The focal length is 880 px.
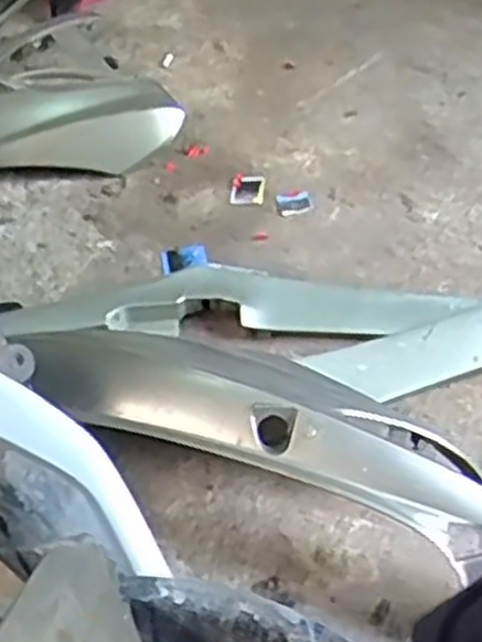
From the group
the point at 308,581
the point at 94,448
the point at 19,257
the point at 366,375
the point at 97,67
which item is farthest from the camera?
the point at 97,67

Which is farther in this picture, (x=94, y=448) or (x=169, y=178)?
(x=169, y=178)

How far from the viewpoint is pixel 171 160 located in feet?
4.400

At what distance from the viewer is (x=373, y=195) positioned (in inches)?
49.55

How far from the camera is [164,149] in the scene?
135.8 centimetres

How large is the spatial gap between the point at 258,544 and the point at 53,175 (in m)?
0.690

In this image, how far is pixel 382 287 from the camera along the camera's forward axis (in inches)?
45.00

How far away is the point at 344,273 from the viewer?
116.4cm

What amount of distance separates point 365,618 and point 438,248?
20.91 inches

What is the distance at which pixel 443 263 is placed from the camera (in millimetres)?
1156

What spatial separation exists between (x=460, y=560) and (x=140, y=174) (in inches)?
30.61

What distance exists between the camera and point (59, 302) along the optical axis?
112.9 centimetres

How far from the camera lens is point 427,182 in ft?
4.166

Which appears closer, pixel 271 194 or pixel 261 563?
pixel 261 563

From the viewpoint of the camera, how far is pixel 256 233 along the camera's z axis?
1222 mm

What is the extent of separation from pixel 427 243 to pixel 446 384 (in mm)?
247

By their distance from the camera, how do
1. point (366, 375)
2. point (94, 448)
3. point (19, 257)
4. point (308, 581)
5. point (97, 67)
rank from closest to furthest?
point (94, 448) → point (308, 581) → point (366, 375) → point (19, 257) → point (97, 67)

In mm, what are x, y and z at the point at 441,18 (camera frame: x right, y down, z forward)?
(344, -517, 1562)

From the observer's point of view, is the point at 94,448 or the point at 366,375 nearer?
the point at 94,448

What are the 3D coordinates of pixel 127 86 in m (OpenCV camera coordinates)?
(-0.171, -0.350, 1.358)

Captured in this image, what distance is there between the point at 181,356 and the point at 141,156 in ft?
1.969

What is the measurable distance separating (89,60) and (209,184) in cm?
27.8

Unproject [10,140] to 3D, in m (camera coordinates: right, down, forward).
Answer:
(-0.349, -0.271, 1.356)
